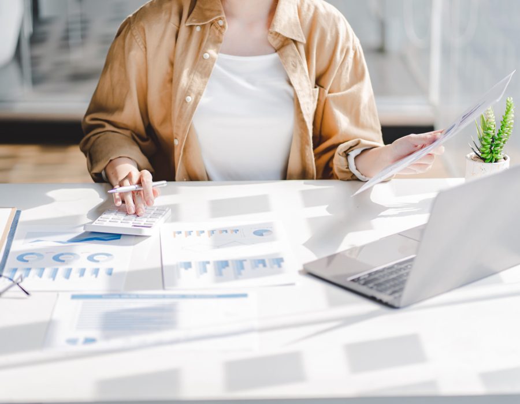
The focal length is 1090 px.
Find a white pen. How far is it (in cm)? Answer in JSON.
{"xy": [137, 187], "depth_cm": 182.8}
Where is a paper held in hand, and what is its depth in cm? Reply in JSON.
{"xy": [446, 134], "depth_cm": 168.2}
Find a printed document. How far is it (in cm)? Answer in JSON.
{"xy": [153, 320], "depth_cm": 147.6}
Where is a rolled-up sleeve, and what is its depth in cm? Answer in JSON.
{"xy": [119, 107], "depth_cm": 208.7}
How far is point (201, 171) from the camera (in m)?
2.10
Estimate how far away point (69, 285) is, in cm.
155.9
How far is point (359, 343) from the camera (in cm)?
143.5
